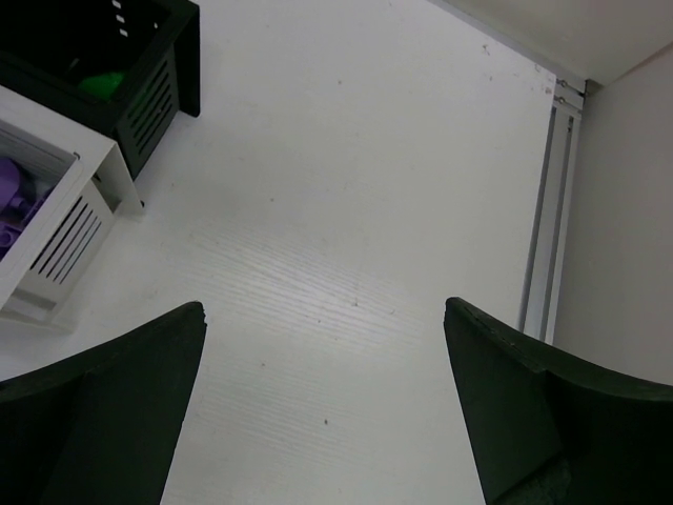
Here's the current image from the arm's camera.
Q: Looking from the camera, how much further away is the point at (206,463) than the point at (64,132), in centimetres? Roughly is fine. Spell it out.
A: Ten centimetres.
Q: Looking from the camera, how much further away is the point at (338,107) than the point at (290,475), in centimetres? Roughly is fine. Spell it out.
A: Nine centimetres.
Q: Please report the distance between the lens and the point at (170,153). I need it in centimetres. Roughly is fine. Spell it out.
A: Thirty-seven centimetres.
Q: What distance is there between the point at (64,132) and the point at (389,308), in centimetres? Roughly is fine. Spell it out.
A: Twenty-nine centimetres.
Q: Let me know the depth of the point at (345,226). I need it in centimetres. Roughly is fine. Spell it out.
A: Forty centimetres.
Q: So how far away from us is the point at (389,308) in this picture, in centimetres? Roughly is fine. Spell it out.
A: Forty centimetres.
